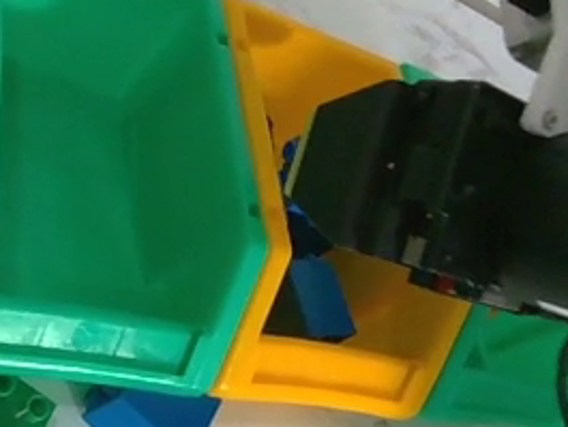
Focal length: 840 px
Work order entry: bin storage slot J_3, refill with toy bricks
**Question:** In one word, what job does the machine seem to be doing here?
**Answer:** Sorting

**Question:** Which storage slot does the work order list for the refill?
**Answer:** Slot J_3

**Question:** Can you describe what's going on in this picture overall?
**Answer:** A black gripper or tool reaches over a row of plastic bins. An orange-yellow bin holding some blue pieces sits between green bins, and the green one on the left looks empty. More blue and green pieces lie outside the bins near the bottom left.

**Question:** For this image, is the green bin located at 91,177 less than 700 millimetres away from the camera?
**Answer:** Yep

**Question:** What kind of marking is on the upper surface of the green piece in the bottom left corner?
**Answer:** Raised round studs

